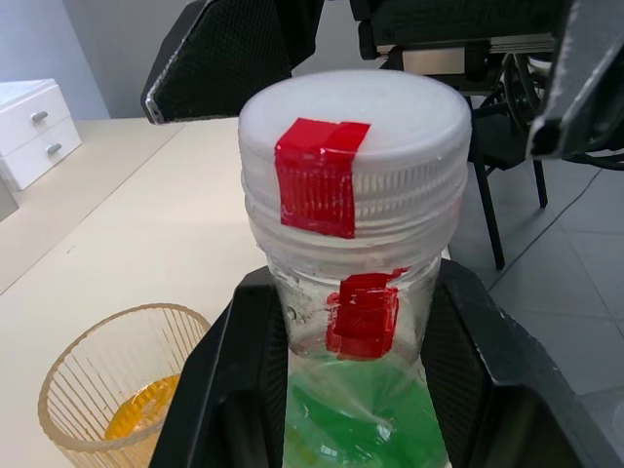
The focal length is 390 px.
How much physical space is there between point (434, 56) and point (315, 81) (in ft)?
0.175

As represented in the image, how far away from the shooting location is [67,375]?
0.553 ft

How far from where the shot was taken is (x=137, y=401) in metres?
0.202

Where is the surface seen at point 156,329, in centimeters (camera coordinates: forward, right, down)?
(19.6, -8.0, 4.8)

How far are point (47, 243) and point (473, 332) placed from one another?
0.459m

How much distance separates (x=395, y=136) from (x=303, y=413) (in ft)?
0.231

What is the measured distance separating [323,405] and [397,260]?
48 mm

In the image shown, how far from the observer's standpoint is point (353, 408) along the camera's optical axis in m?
0.088

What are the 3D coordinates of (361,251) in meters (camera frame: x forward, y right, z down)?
(0.057, 0.007, 0.002)

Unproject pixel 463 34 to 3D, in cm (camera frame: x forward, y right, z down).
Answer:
(9.7, 3.9, -5.1)

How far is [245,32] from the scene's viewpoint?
8.4 cm

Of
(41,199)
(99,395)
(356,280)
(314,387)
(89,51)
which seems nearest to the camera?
(356,280)

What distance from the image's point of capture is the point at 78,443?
13.7 centimetres

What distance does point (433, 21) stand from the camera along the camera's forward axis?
9.9 centimetres

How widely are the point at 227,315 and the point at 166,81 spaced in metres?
0.044

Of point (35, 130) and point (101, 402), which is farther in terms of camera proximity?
point (35, 130)

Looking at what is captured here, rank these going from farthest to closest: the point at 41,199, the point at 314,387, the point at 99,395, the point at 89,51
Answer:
the point at 89,51
the point at 41,199
the point at 99,395
the point at 314,387

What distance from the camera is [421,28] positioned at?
102 mm

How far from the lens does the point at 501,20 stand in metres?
0.091

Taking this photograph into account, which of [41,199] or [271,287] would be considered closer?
[271,287]

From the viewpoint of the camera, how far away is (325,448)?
94 mm

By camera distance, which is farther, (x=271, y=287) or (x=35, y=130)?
(x=35, y=130)
